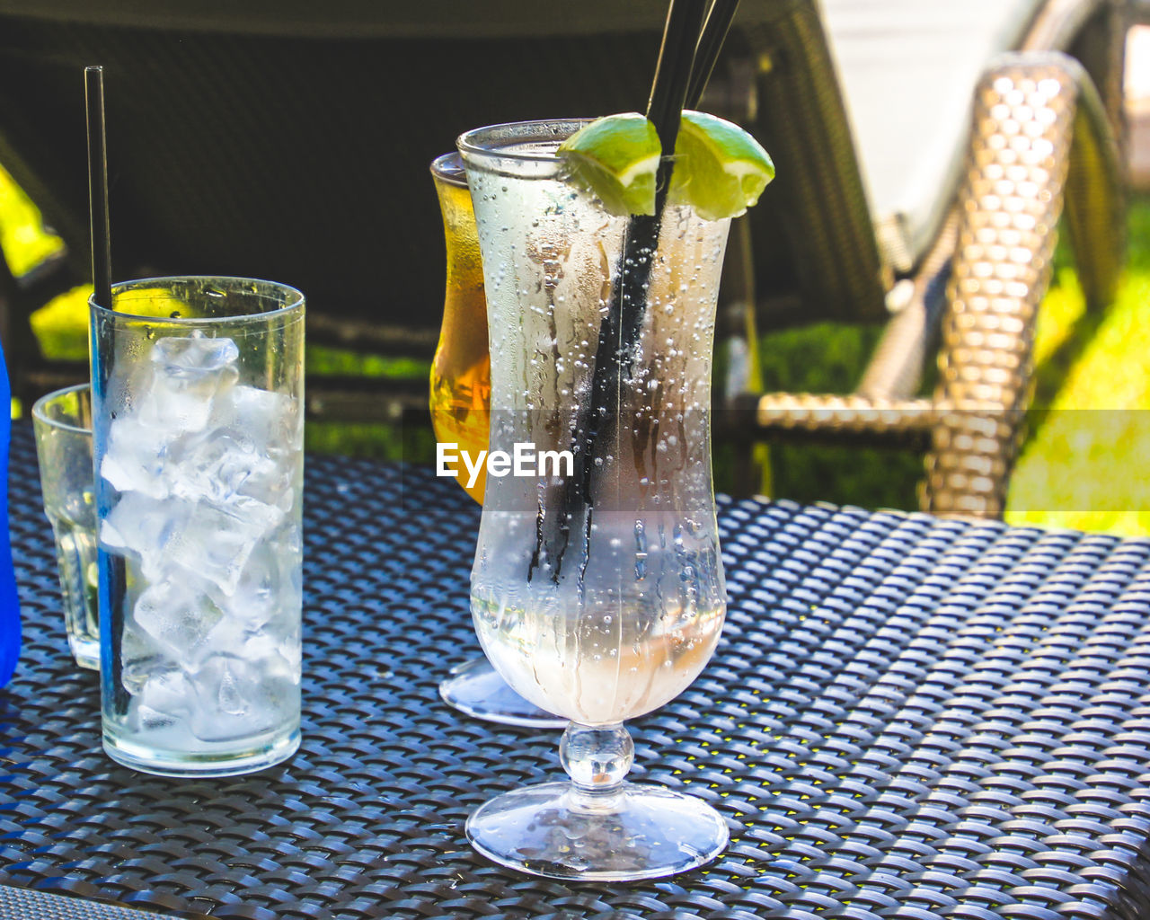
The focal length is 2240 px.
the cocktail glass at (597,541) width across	7 centimetres.
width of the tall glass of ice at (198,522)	6 centimetres.
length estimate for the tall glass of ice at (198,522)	15 centimetres.
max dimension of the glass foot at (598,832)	8 centimetres.
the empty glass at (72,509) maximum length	9 centimetres.
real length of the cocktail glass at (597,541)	21 centimetres.
